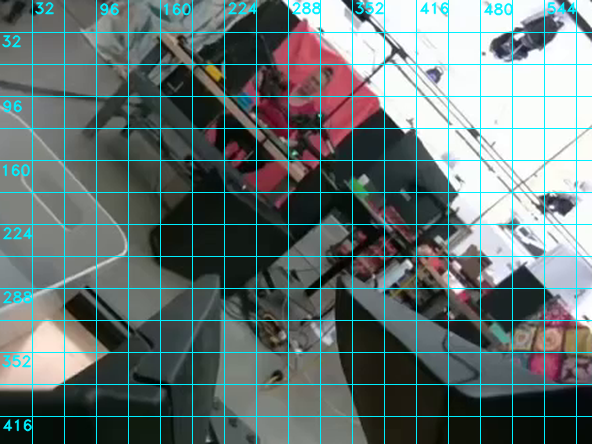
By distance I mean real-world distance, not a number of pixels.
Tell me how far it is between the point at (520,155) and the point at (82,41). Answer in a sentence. The estimated distance from the point at (82,41) to the point at (520,155) is 3.96m.
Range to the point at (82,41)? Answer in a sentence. The camera is separated from the point at (82,41) by 3.94m.
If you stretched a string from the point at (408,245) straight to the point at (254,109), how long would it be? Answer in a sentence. The straight-line distance between the point at (408,245) and the point at (254,109) is 1.48m.
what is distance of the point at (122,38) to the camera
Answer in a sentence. Along the camera's viewing axis, the point at (122,38) is 3.44m out.
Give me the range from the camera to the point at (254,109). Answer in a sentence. From the lens, the point at (254,109) is about 2.61m away.
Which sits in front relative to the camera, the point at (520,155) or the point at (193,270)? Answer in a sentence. Comparing how far the point at (520,155) and the point at (193,270) are from the camera, the nearer is the point at (193,270).
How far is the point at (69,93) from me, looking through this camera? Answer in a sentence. In camera coordinates, the point at (69,93) has a depth of 2.98m.
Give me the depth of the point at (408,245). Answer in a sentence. From the viewpoint of this photo, the point at (408,245) is 3.25m away.
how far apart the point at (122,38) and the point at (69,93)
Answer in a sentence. Measured point to point, the point at (122,38) and the point at (69,93) are 0.76m apart.
